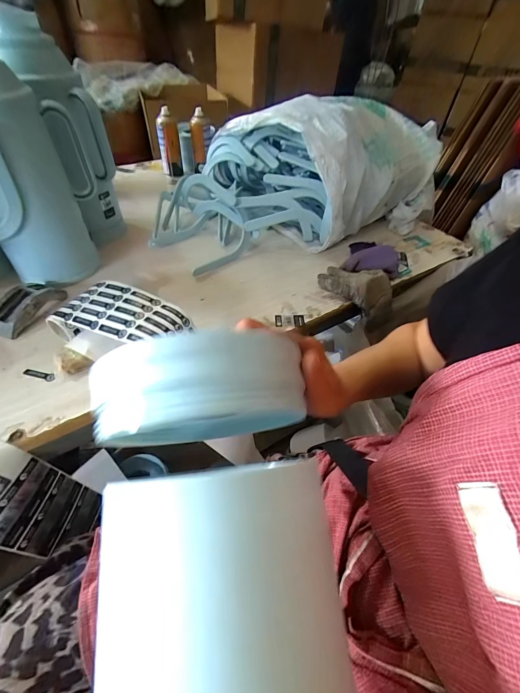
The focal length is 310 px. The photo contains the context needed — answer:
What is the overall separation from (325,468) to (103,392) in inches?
13.20

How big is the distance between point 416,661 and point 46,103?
2.746 feet

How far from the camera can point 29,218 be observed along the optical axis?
0.520 meters

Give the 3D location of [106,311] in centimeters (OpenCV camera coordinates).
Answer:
(-23.2, -5.3, 46.8)

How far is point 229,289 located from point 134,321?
24.0 cm

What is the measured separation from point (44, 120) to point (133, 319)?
362 millimetres

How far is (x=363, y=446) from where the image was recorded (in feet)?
1.449

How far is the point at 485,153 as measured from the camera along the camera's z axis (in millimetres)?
1264

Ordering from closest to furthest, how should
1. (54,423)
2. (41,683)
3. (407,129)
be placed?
1. (41,683)
2. (54,423)
3. (407,129)

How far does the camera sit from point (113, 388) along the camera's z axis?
0.616 feet

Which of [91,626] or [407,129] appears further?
[407,129]

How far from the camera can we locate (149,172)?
1.029 meters

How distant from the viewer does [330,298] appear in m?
0.616

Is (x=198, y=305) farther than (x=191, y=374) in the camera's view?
Yes

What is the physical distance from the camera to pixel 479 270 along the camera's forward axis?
0.692 metres

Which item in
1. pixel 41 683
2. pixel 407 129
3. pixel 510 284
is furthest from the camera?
pixel 407 129

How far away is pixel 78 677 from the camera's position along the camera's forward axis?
30.8 cm

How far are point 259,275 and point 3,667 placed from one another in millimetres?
638

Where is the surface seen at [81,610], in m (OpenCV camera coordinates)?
(-0.183, 0.271, 0.317)

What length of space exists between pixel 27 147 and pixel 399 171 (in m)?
0.722

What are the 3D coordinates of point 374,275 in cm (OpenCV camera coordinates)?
(23.0, -14.3, 62.1)

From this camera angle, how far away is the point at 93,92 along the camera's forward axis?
1840 mm
